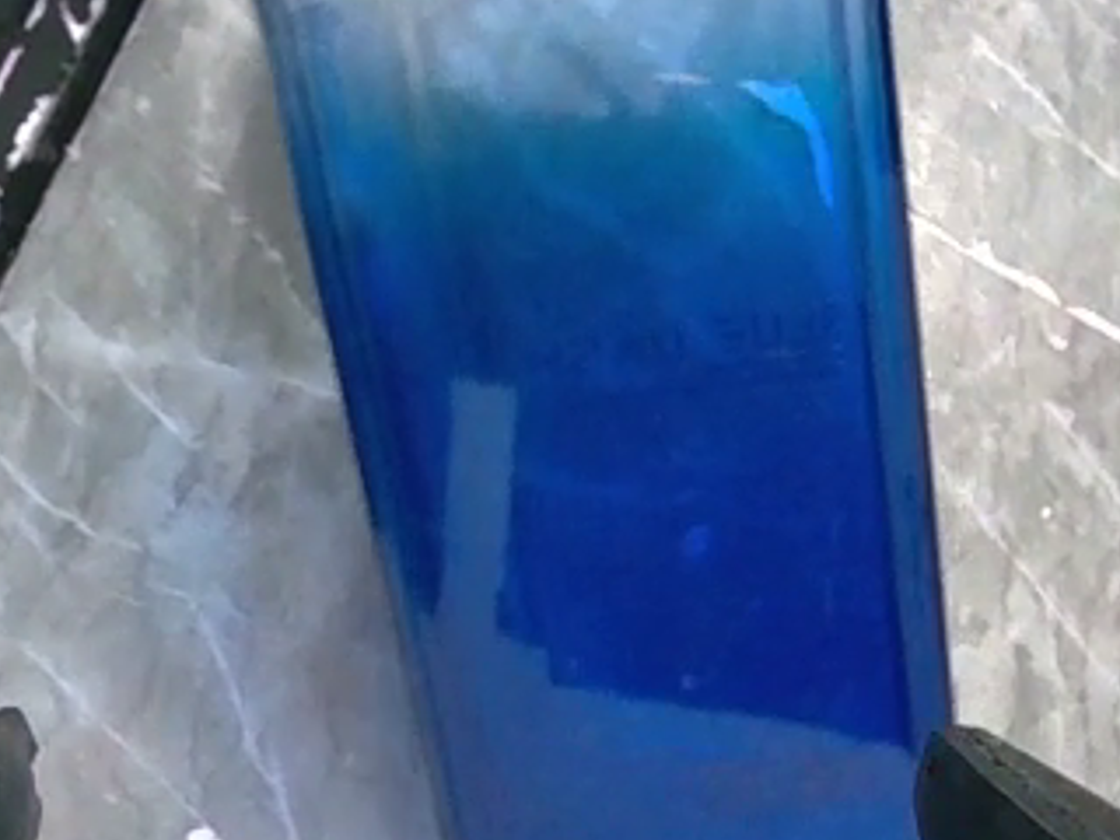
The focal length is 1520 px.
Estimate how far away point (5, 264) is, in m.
0.26
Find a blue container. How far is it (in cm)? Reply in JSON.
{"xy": [575, 33], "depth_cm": 14.1}
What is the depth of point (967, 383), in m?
0.32
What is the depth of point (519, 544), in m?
0.16
